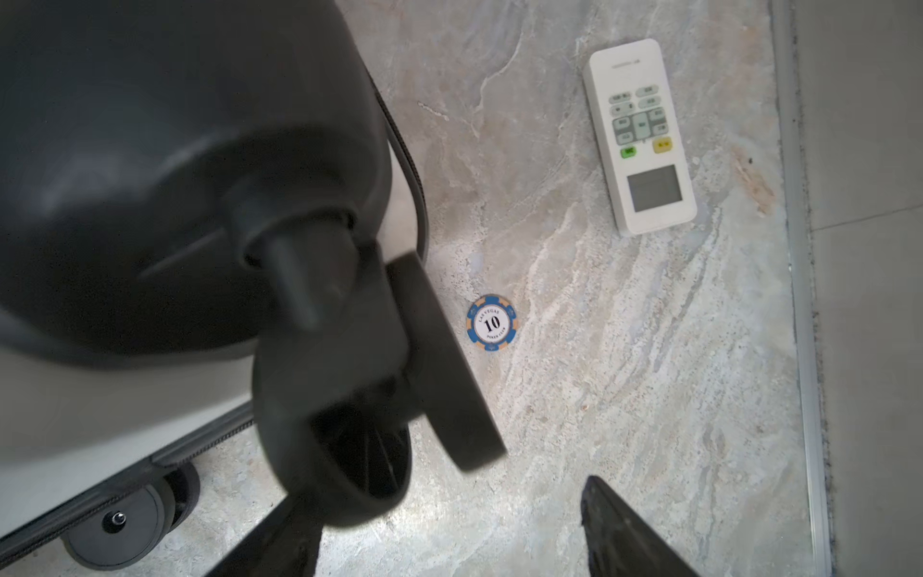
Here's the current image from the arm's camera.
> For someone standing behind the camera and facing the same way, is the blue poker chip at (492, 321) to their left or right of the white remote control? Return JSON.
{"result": "left"}
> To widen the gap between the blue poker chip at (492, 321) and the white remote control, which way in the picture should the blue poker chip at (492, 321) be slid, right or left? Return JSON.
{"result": "left"}
